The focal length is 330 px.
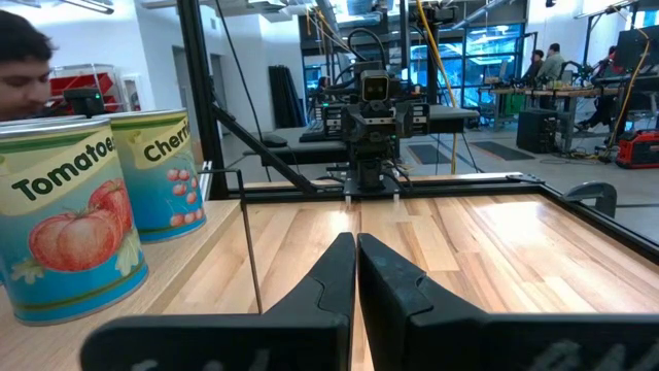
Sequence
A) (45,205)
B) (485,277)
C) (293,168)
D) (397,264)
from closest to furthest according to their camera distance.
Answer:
(397,264) < (45,205) < (485,277) < (293,168)

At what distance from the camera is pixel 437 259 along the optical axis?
49.1cm

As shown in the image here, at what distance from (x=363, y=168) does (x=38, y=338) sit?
641mm

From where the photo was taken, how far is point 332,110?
0.597 m

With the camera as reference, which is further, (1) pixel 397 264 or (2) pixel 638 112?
(2) pixel 638 112

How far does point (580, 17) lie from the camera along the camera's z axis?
4614mm

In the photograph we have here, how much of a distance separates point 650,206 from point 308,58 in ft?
14.462

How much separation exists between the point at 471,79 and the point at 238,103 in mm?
3819

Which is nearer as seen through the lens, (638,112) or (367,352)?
(367,352)

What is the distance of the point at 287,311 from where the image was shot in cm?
5.8

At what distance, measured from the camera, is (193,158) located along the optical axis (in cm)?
28.3

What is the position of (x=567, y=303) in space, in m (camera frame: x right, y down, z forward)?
(0.276, 0.133, 0.381)

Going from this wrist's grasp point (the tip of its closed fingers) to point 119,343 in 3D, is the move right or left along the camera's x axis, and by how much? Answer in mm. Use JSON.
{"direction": "left", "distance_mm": 32}

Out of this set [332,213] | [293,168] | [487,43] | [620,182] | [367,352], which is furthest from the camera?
[487,43]

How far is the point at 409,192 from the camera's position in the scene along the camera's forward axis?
0.754 m

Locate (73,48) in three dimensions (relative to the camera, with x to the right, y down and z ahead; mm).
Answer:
(-3662, -1993, 4749)

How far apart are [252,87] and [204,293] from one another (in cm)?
562.3

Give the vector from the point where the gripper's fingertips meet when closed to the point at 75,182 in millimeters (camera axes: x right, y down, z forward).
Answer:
(-139, -21, 58)

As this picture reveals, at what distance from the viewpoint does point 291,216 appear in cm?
69.1

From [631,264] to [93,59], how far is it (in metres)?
6.158

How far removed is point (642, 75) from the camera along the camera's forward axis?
3.561 meters

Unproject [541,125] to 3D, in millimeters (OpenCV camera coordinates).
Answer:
(3018, -886, 4697)

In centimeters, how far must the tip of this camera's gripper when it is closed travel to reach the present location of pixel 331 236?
48.8

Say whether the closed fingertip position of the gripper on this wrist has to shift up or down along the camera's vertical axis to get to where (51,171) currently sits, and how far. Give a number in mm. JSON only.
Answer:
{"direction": "up", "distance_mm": 26}

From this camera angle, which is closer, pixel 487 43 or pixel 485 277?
pixel 485 277

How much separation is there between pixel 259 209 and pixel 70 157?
0.586 m

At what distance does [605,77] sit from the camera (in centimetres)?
390.2
